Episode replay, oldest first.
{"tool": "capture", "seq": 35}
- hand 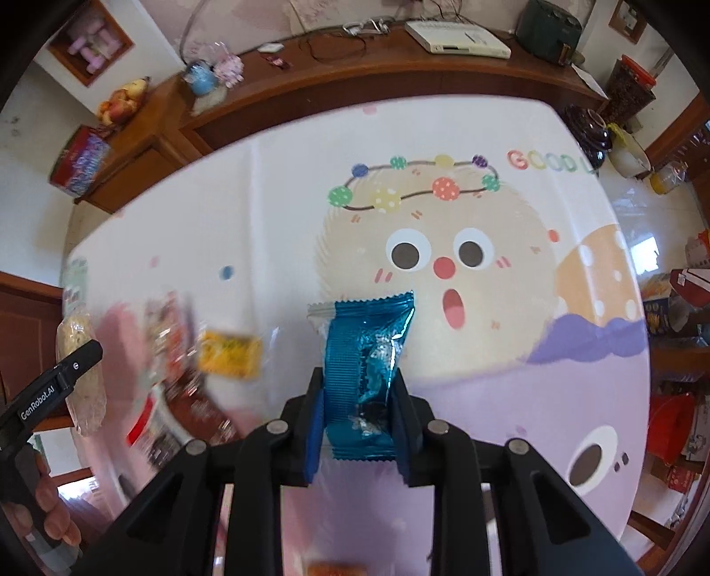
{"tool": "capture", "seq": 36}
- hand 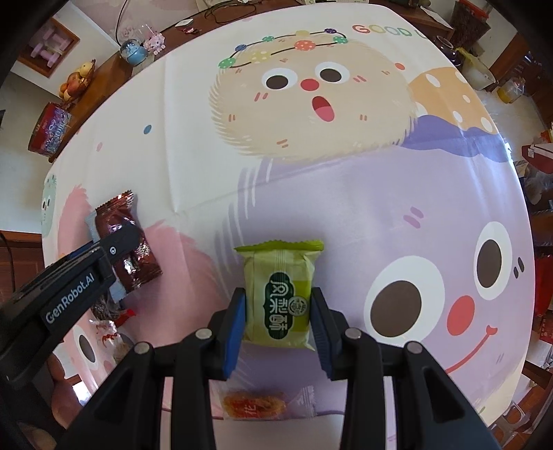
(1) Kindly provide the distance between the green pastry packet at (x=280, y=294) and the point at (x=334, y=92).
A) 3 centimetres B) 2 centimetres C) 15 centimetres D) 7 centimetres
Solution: C
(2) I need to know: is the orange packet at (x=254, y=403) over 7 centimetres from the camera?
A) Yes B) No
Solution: A
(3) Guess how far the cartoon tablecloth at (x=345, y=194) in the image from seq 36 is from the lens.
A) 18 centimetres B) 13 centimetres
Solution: B
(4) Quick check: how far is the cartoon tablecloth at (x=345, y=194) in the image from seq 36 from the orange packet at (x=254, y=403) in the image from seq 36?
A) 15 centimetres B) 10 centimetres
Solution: A
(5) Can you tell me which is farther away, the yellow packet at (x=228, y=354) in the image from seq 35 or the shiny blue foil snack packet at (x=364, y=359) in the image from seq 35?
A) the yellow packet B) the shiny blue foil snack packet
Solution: A
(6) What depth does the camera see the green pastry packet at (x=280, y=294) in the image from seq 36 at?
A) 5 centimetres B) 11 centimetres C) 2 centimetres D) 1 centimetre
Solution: B
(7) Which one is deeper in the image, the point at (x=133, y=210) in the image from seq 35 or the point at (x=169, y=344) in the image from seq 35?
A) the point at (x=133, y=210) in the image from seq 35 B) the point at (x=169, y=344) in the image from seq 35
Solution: A
